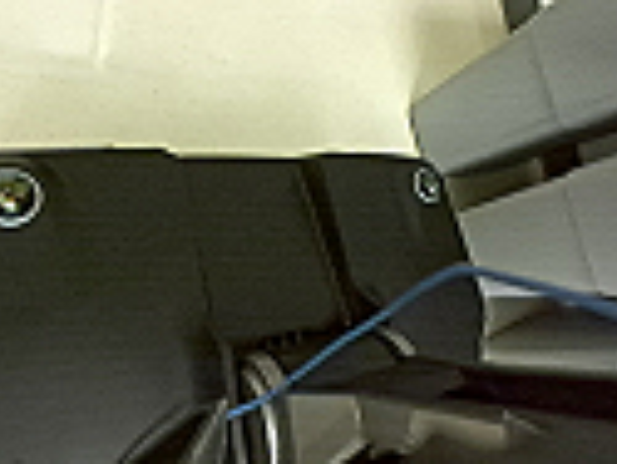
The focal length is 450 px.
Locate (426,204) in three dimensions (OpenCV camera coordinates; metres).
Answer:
(0.177, -0.041, 0.682)

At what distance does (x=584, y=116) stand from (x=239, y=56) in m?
0.668

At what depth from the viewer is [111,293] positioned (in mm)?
432

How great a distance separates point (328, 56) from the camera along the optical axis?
104.3 cm

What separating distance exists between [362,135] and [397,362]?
710 millimetres

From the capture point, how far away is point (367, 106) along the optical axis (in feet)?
3.524

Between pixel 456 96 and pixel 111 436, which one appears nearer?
pixel 111 436

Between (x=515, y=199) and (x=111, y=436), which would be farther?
(x=515, y=199)

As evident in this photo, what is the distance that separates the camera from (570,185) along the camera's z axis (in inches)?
31.48

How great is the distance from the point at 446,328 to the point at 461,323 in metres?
0.033

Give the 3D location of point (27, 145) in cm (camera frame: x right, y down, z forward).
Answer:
(-44.4, -13.7, 69.1)

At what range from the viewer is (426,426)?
25.6cm

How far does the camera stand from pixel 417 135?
112.1 centimetres

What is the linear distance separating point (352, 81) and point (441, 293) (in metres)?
0.619

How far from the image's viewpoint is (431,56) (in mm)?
1230

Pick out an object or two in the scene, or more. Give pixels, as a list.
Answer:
- thin blue cable (387, 313)

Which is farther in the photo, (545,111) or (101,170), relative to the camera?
(545,111)

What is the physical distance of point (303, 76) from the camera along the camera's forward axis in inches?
39.24
